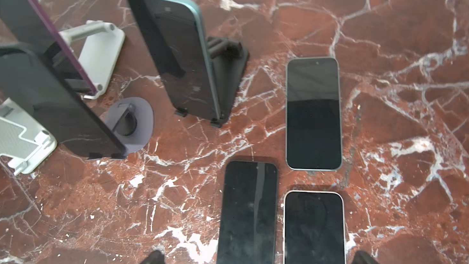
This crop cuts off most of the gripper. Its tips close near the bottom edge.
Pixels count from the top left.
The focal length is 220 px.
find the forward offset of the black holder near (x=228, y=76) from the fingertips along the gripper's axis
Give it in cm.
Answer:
26.0 cm ahead.
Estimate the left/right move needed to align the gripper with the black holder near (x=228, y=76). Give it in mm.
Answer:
I'd say 35 mm to the left.
